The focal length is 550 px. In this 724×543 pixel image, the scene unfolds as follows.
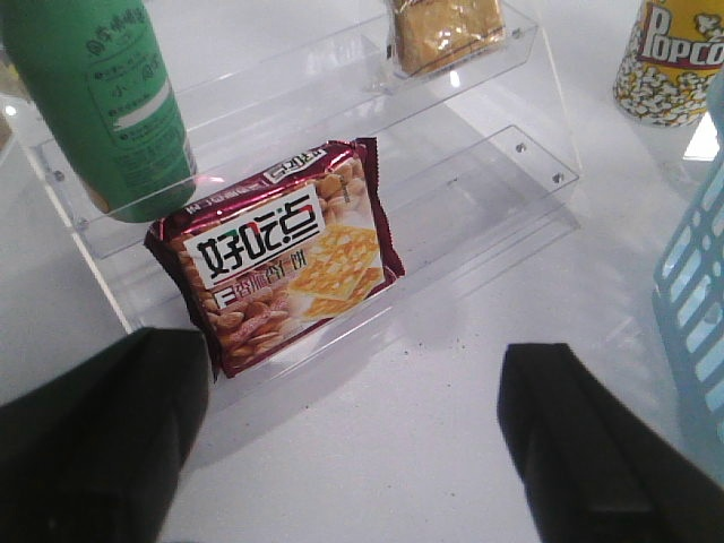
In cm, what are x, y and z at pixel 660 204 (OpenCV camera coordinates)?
(25.1, -3.6, 47.2)

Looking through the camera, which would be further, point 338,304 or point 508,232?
point 508,232

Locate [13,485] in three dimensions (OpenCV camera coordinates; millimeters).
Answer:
(-42, 28, 66)

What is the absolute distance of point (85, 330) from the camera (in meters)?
0.404

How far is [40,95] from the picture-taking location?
261 millimetres

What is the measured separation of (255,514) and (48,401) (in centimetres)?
28.7

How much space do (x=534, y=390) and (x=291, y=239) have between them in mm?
249

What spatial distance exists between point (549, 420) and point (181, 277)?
25.8cm

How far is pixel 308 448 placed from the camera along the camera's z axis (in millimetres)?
355

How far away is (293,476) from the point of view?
34.5cm

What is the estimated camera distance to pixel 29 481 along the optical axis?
6.8 cm

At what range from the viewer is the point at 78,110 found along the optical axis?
0.263 m

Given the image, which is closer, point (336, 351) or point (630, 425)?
point (630, 425)

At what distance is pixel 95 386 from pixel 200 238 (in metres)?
0.219

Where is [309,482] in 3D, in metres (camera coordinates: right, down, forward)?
(-0.033, 0.145, 0.343)

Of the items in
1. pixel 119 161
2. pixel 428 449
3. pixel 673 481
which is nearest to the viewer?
pixel 673 481

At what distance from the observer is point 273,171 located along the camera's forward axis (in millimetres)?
329

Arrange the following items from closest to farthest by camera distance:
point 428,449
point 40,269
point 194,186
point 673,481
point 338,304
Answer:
point 673,481 → point 194,186 → point 428,449 → point 338,304 → point 40,269

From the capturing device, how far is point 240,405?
371mm

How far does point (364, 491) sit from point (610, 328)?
0.209m

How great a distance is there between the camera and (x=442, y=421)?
364mm

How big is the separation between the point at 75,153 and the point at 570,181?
349 millimetres

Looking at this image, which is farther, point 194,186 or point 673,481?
point 194,186
